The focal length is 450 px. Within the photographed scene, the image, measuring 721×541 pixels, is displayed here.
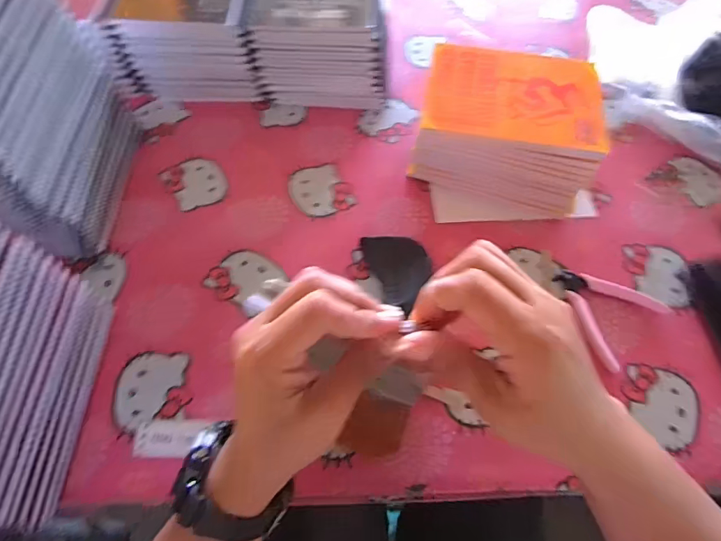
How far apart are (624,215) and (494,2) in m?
0.442

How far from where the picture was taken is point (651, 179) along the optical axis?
580 millimetres

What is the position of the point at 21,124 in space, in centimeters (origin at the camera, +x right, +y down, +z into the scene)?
(-29.4, -12.7, 38.7)

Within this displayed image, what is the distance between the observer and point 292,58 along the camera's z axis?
57.0cm

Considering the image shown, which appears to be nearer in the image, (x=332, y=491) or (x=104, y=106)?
(x=332, y=491)

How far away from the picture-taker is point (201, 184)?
55.7 cm

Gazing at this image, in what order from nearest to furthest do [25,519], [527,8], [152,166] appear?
[25,519] < [152,166] < [527,8]

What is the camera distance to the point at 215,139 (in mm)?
589

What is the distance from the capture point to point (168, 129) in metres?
0.589

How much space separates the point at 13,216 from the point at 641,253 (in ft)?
2.111

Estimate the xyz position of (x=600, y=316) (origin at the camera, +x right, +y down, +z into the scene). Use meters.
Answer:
(0.259, 0.050, 0.481)

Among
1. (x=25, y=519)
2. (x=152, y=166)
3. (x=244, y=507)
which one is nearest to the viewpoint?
(x=244, y=507)

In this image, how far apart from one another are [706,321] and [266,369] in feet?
1.630

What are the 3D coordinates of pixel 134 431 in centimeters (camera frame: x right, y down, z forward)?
(-21.1, 15.1, 41.6)

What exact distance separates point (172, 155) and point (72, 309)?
0.250 m

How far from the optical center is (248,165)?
572mm

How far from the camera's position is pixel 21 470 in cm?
34.7

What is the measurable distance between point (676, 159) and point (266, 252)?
0.539 meters

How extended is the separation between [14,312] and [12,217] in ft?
0.295

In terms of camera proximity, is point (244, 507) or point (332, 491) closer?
point (244, 507)

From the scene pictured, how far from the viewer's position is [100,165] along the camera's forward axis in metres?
0.495

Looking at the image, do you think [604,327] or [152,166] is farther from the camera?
[152,166]

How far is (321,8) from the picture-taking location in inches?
21.40
